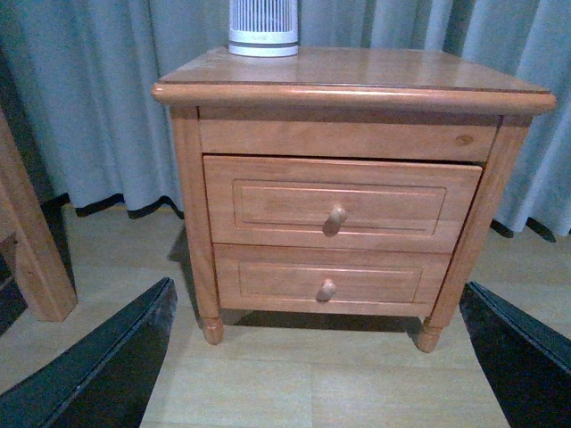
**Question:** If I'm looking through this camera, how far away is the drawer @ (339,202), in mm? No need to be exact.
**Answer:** approx. 470 mm

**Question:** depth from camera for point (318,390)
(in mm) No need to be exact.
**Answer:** approx. 604 mm

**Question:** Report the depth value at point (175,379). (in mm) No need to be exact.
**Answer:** approx. 615 mm

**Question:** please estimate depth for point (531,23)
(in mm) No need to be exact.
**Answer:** approx. 699 mm

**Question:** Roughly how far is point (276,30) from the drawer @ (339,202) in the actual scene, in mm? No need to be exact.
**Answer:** approx. 312 mm

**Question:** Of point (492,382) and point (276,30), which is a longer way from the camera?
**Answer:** point (276,30)

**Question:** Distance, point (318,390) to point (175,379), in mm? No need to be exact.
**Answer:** approx. 249 mm

